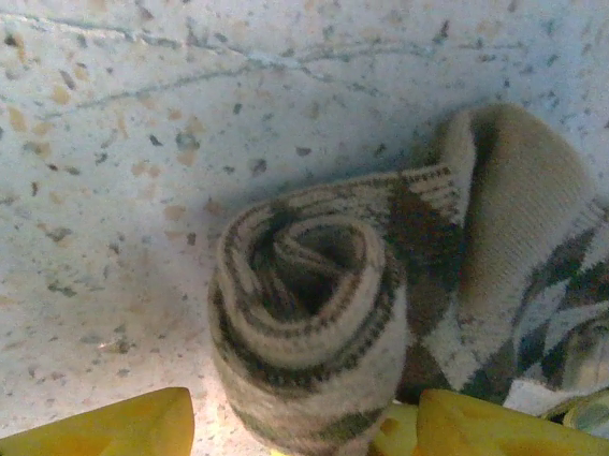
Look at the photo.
required lateral move for the beige argyle sock at (513, 215): right
fingertips to the beige argyle sock at (513, 215) along approach axis: 1.5 centimetres
vertical aim offset for the beige argyle sock at (513, 215), gripper frame: up 4.1 centimetres
